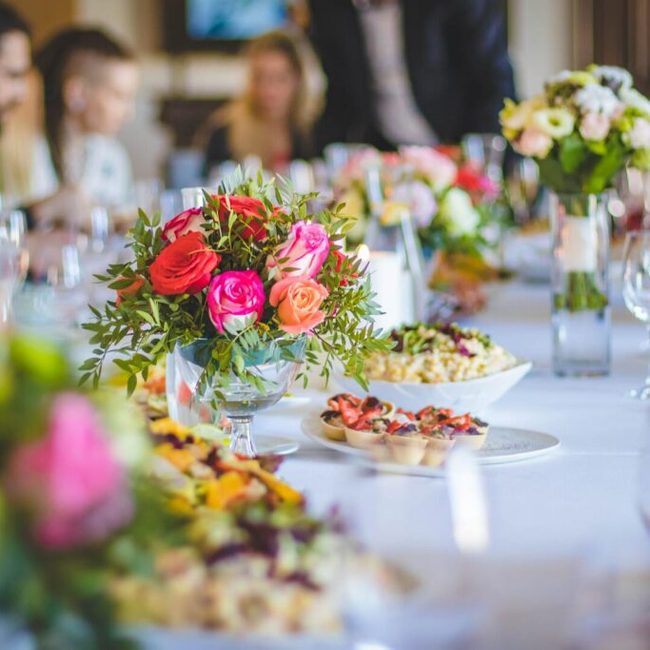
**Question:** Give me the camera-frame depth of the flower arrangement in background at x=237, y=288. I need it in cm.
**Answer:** 163.3

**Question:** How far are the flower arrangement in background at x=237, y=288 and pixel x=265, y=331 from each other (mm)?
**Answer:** 54

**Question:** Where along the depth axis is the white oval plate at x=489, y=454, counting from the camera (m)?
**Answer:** 1.719

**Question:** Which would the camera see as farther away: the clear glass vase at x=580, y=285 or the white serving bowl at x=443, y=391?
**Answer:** clear glass vase

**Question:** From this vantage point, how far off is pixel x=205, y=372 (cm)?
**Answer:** 168.4

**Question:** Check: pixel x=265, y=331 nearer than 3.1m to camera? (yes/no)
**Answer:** Yes

